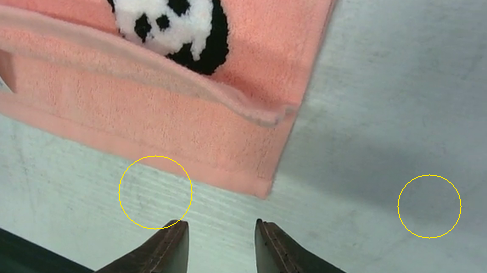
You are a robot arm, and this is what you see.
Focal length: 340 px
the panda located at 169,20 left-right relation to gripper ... left
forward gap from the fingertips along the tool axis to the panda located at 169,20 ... 0.087 m
